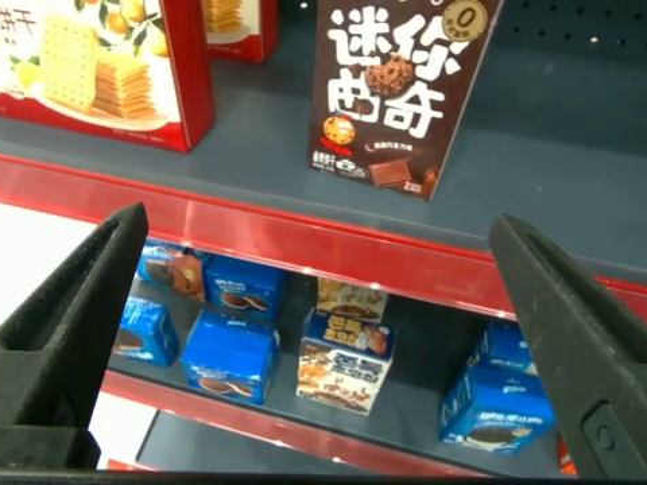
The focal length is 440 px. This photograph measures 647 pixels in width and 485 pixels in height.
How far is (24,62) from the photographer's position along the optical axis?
0.904 feet

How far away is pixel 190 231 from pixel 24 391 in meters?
0.24

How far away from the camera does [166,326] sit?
1.889 feet

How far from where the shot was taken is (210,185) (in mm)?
287

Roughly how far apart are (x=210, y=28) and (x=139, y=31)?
5.57 inches

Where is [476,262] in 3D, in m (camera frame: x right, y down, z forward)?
(0.092, 0.012, 0.277)

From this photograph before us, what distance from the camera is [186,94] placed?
28.2 cm

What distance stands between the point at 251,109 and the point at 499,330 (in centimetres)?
40.1

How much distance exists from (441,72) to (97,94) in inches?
8.53

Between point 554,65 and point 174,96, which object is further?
point 554,65

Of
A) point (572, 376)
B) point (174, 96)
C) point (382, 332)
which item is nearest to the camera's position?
point (572, 376)

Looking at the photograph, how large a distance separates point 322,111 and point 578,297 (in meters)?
0.20

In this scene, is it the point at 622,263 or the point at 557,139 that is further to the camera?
the point at 557,139

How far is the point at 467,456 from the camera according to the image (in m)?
0.56

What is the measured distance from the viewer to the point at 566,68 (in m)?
0.44

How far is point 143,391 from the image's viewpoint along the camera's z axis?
1.935ft

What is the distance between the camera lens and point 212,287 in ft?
2.08

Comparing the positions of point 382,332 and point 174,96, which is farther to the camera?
point 382,332

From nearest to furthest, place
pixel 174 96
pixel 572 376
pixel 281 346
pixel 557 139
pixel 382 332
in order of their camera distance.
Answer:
pixel 572 376 → pixel 174 96 → pixel 557 139 → pixel 382 332 → pixel 281 346

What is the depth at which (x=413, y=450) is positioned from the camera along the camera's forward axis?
561mm

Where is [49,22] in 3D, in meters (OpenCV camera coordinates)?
(-0.167, -0.134, 0.254)

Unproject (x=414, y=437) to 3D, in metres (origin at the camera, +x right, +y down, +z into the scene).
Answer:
(0.115, 0.249, 0.570)

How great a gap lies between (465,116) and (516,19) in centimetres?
17.5
